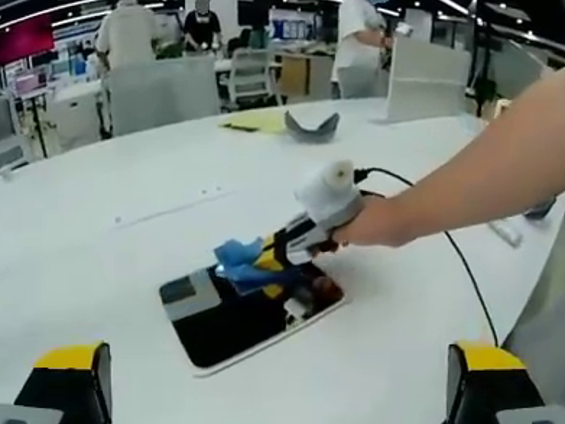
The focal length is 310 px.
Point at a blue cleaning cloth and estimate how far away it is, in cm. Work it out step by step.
Position in the image: (236, 256)
Endpoints: (227, 241), (269, 283)
Span in the image = √((269 − 227)² + (283 − 241)²) = 59 px
True span ≈ 8.8 cm
Distance from the camera = focal length × true span ÷ span in the image = 310 × 8.8 ÷ 59 = 46.2 cm
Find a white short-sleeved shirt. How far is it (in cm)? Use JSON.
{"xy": [359, 16], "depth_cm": 139.0}
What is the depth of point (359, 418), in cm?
27.0
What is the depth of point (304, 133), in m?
0.935
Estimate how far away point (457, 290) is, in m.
0.421
